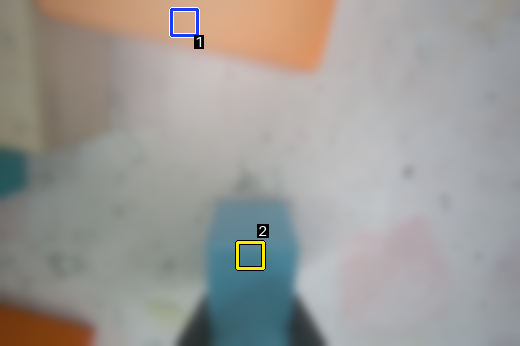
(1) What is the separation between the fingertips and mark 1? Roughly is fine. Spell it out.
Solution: Ten centimetres
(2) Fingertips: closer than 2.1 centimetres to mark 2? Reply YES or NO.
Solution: NO
